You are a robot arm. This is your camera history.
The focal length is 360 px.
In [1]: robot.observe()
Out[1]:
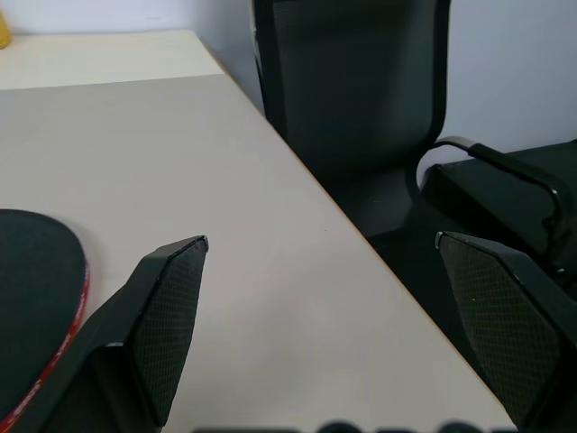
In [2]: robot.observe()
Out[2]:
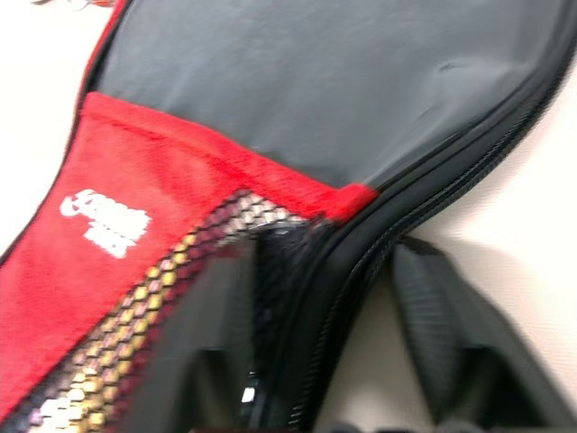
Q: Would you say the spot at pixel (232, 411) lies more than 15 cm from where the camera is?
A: No.
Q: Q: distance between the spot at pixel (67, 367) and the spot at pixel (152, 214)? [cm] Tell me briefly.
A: Roughly 4.7 cm.
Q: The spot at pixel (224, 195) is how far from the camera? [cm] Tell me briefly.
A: Depth: 10.1 cm.
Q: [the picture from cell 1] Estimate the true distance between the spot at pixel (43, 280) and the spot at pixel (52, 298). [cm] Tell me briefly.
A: About 1.6 cm.
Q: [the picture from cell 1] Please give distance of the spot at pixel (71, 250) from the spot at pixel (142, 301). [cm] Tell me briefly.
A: About 20.1 cm.
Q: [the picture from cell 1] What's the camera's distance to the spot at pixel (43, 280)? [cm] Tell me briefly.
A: Close to 21.2 cm.
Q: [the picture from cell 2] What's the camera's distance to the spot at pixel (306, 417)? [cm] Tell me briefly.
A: 8.4 cm or so.
